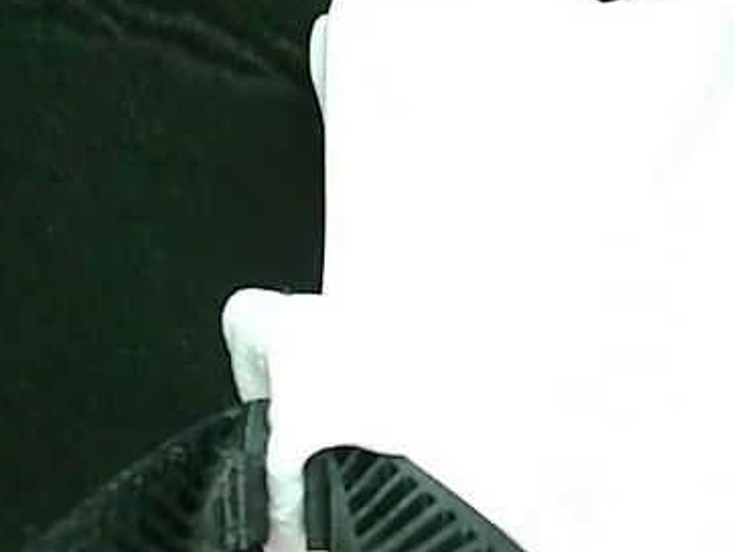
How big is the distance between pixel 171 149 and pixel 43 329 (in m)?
0.056

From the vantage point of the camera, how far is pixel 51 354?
231 millimetres

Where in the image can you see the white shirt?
[641,303]

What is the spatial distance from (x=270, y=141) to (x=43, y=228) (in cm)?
6.2

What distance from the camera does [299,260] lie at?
220 mm

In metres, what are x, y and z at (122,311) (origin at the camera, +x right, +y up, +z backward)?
(-0.061, -0.009, -0.228)

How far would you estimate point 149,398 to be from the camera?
0.226m

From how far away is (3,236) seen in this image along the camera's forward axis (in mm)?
233

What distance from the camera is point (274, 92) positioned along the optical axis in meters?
0.221

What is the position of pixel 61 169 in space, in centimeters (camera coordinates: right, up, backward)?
(-7.6, 2.7, -23.1)

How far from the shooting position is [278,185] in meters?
0.220

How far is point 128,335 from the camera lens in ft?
0.746

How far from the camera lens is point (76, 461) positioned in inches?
9.02
